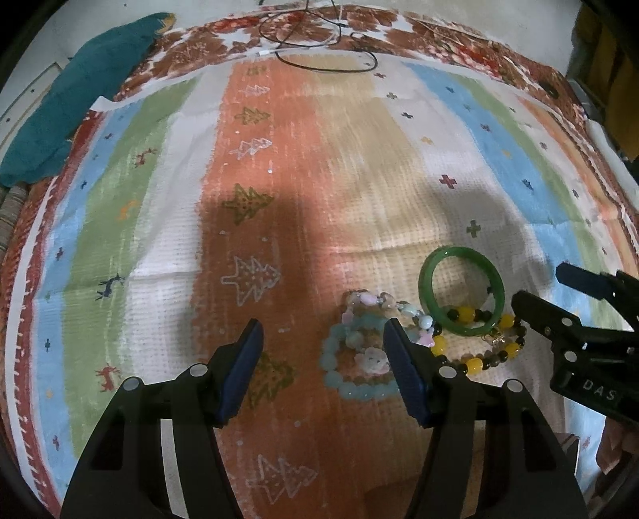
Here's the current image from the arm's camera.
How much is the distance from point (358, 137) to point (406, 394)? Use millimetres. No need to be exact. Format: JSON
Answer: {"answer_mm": 234}
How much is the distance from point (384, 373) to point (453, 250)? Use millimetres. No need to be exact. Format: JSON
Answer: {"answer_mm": 111}
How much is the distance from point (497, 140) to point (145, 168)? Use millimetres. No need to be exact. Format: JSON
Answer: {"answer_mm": 460}
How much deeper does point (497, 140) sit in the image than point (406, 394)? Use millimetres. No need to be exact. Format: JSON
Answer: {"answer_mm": 178}
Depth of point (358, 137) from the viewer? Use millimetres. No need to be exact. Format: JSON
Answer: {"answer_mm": 229}
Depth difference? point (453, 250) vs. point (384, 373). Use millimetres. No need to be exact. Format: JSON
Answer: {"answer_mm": 37}
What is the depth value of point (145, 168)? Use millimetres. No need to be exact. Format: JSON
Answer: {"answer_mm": 208}
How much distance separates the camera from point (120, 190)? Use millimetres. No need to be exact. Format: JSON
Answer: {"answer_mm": 197}
